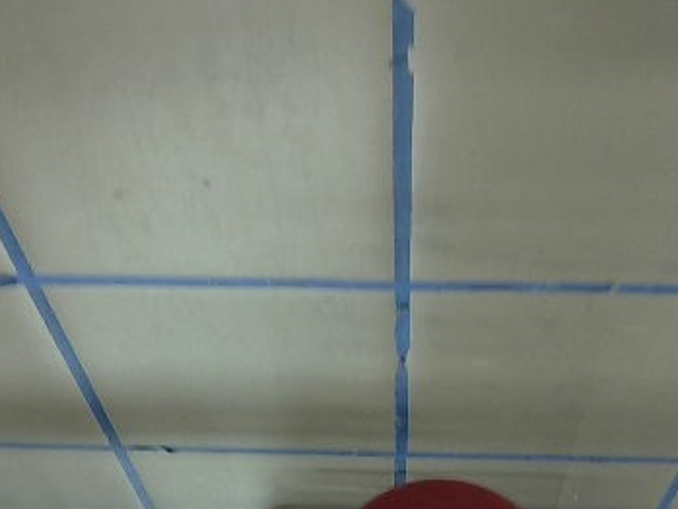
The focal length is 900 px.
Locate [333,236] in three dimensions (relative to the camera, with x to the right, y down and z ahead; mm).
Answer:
(-3, -11, 531)

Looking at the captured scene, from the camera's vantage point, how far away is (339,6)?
0.404 metres

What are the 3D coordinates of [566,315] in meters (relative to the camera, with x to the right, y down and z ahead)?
(0.148, 0.040, 0.580)

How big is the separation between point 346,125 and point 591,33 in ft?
0.422

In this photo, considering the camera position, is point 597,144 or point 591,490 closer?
point 597,144

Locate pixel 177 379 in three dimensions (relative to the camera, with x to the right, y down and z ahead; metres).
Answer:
(-0.120, 0.093, 0.673)

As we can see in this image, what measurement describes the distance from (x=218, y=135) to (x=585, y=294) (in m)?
0.252

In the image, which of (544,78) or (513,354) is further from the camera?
(513,354)

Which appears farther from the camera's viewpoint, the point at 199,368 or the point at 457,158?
the point at 199,368

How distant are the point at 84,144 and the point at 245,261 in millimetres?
123

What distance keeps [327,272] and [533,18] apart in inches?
8.57

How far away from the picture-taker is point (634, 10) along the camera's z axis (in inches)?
15.55

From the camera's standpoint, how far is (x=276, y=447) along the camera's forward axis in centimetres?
75.2

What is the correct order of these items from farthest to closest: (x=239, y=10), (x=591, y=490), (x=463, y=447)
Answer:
(x=591, y=490)
(x=463, y=447)
(x=239, y=10)

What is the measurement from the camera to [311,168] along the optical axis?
48.7cm

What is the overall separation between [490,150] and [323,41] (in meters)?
0.109

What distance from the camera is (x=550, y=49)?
0.415 meters

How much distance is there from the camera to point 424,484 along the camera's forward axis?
0.461 feet

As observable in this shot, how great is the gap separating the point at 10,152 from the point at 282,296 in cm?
18.6

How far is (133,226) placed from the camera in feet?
1.757

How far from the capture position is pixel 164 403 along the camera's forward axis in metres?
0.702

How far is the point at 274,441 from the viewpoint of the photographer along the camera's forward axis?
29.23 inches

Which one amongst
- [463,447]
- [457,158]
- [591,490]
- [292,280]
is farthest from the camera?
[591,490]
